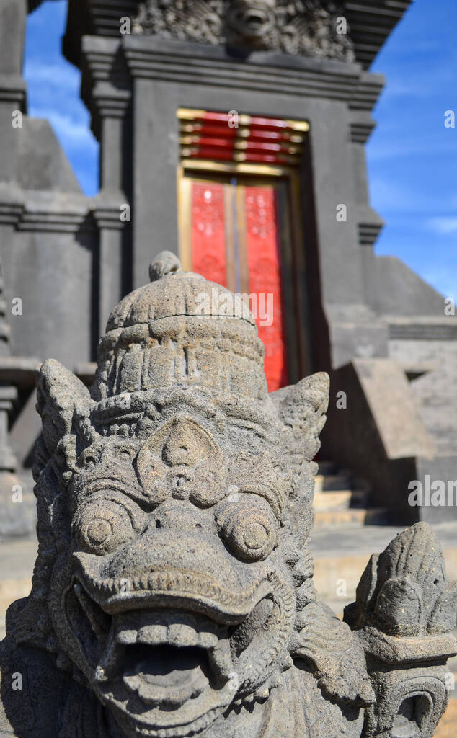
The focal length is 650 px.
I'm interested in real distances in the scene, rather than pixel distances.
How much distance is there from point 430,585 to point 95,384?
1.16 meters

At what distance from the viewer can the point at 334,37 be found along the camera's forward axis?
7575 mm

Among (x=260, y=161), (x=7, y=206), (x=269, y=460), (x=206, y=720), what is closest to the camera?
(x=206, y=720)

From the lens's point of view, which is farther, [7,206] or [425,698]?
[7,206]

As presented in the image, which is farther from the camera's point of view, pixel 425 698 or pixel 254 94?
pixel 254 94

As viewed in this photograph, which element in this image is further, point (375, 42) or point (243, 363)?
point (375, 42)

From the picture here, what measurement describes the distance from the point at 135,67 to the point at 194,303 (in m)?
5.76

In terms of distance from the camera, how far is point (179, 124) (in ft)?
22.9

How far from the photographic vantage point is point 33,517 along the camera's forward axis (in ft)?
17.4

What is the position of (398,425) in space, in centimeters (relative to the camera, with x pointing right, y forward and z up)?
(143, 552, -47)

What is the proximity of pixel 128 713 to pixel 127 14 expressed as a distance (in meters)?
7.30

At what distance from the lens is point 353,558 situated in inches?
132

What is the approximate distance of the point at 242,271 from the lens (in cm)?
749

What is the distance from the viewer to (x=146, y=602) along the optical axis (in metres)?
1.47

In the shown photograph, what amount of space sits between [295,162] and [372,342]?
2426 millimetres

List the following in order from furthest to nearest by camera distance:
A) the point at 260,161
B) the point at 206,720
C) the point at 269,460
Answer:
1. the point at 260,161
2. the point at 269,460
3. the point at 206,720

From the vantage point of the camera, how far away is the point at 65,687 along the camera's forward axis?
72.8 inches

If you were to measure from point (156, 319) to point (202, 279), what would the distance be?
0.24 m

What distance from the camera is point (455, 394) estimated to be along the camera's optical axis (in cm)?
744

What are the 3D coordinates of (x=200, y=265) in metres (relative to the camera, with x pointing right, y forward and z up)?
(-0.32, 7.34, 1.17)

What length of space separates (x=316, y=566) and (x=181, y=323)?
179 centimetres

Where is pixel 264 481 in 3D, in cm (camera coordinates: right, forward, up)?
(10, 174, -29)

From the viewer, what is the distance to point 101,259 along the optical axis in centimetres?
661
